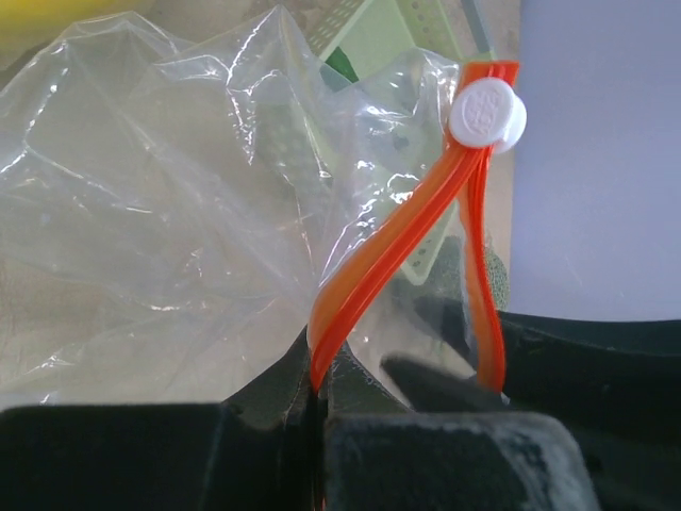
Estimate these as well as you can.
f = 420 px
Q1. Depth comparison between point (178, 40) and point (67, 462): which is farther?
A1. point (178, 40)

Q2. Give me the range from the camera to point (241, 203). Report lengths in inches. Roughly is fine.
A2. 12

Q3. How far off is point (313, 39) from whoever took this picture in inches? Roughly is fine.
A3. 13

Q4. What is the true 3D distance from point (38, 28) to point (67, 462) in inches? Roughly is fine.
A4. 11

